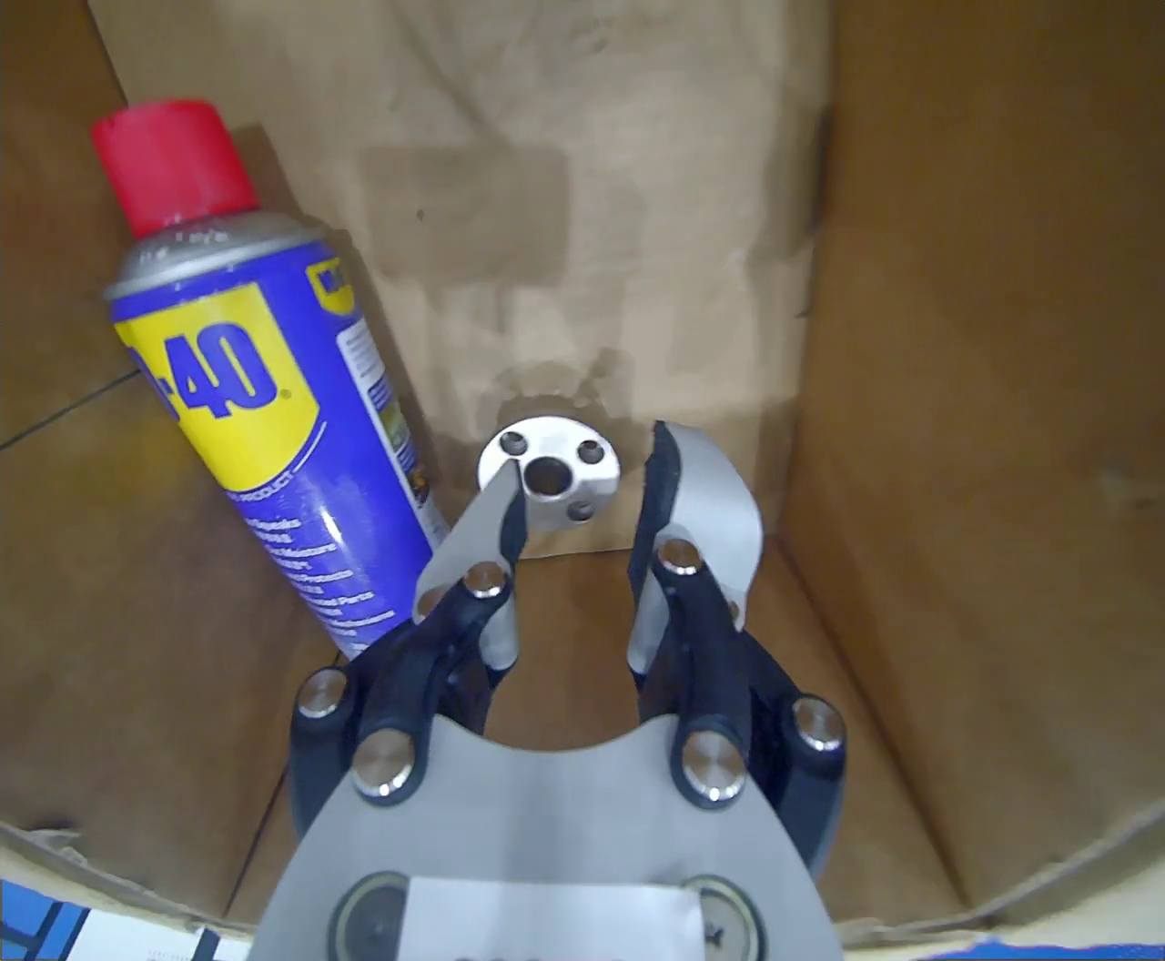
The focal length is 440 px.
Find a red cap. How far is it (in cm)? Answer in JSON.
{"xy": [173, 165], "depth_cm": 10.0}
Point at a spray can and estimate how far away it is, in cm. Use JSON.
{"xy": [275, 427], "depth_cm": 12.2}
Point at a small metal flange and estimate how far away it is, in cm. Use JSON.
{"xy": [548, 439], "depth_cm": 17.4}
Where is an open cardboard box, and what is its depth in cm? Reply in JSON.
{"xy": [956, 365], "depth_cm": 9.2}
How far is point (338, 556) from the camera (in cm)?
14.8
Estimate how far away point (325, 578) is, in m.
0.152
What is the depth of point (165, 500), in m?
0.131
